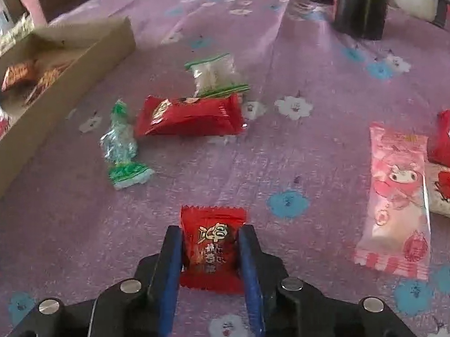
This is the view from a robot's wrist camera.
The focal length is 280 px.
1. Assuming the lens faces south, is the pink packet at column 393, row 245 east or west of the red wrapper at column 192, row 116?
west
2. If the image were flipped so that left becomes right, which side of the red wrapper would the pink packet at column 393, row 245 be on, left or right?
left
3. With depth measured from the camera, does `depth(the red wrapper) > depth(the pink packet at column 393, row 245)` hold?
yes
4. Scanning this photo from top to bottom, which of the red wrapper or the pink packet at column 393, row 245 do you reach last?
the pink packet
